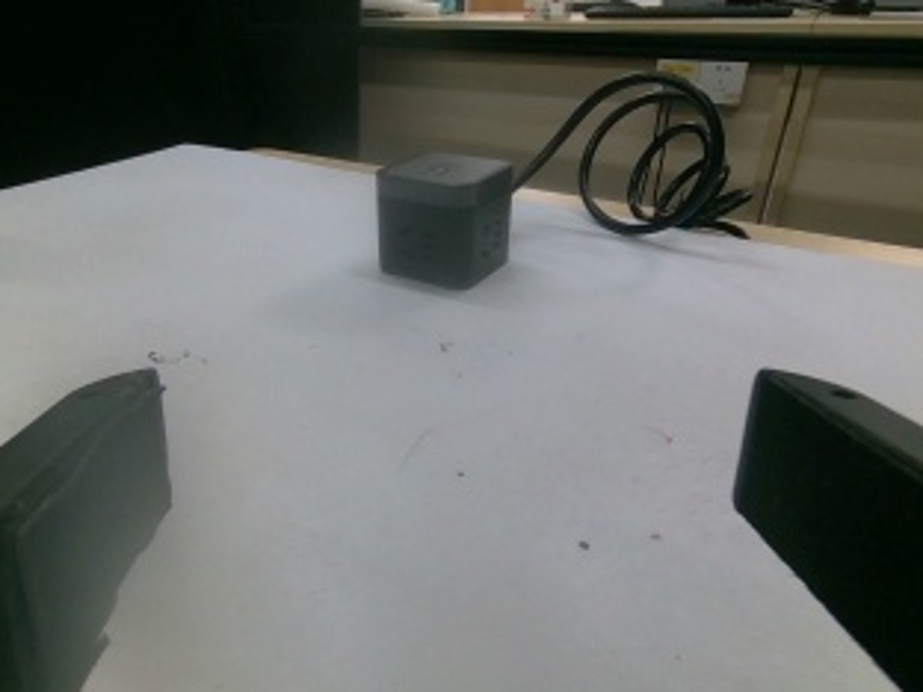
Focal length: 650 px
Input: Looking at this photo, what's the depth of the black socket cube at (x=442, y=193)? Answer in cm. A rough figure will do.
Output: I'd say 32 cm.
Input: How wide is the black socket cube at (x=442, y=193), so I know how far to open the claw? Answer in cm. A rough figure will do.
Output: 7 cm or so.
